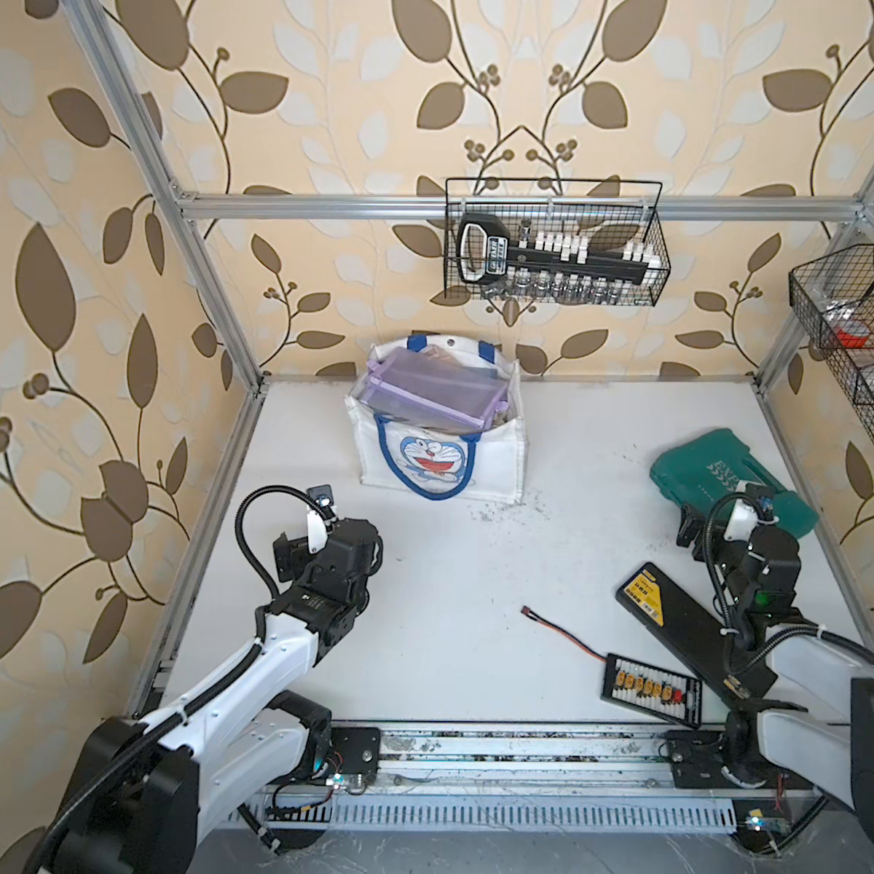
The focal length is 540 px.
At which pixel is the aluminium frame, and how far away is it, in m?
(392, 757), 0.764 m
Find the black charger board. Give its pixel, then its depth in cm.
(641, 687), 79.8 cm
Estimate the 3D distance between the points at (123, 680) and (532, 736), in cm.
62.6
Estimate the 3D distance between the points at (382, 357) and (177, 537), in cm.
51.2
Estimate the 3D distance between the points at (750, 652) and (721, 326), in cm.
72.3
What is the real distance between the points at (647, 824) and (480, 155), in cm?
101.7
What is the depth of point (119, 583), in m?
0.825
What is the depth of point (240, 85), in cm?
81.4
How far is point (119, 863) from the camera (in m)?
0.402
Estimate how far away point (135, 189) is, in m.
0.881
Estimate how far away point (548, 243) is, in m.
0.840
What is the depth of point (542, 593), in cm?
92.3
